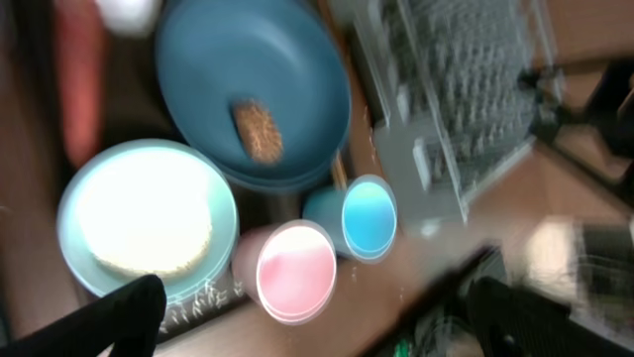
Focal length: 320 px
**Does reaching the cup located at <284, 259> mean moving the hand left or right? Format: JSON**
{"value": "left"}

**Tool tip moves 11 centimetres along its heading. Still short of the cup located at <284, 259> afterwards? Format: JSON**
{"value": true}

